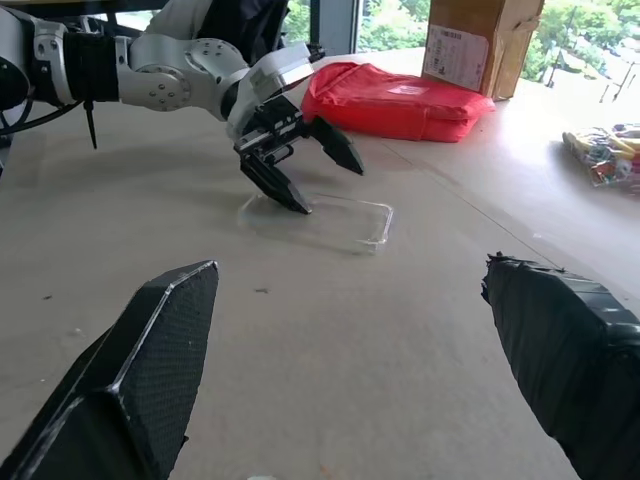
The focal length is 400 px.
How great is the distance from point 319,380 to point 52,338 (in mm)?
158

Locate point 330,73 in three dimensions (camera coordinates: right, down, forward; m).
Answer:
(0.022, -0.224, 0.527)

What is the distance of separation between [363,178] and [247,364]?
0.231 metres

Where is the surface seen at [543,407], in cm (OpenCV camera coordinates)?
(4.4, 3.2, 7.5)

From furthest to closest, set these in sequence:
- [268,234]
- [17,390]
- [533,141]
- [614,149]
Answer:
[533,141] > [614,149] > [268,234] > [17,390]

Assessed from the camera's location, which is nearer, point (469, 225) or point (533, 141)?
point (469, 225)

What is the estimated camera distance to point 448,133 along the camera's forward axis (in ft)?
1.488

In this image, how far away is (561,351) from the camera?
70 mm

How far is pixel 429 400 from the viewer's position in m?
0.201

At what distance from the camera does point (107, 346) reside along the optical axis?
6.3cm

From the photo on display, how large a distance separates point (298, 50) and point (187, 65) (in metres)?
0.101

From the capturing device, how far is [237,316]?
0.245m

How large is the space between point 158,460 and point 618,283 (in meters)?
0.316

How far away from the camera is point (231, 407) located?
0.197 metres

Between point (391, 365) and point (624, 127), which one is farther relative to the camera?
point (624, 127)

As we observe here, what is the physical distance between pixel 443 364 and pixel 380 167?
240 mm

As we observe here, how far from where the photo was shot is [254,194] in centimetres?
36.1

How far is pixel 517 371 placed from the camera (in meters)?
0.085

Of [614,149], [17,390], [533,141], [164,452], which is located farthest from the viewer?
[533,141]

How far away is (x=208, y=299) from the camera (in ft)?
0.312

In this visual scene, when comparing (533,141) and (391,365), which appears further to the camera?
(533,141)

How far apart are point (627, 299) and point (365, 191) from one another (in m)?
0.213

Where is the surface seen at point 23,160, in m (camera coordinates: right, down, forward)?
(-0.304, -0.083, 0.405)
